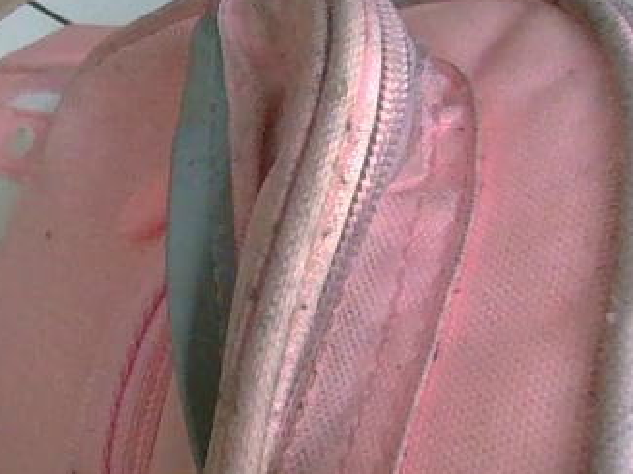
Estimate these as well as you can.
depth reading for the spot at [227, 111] ... 11.8 centimetres
camera range to the spot at [531, 337] ... 9.9 centimetres
the spot at [304, 151] camera depth ... 9.2 centimetres
measured depth of the spot at [498, 380] ... 9.8 centimetres
measured distance the spot at [304, 151] to the spot at [450, 289] ... 2.9 centimetres
distance camera to the spot at [502, 469] ... 9.1 centimetres
range the spot at [531, 337] to the spot at [271, 420] ... 3.6 centimetres
larger camera distance the spot at [450, 289] or the spot at [271, 420] ... the spot at [450, 289]
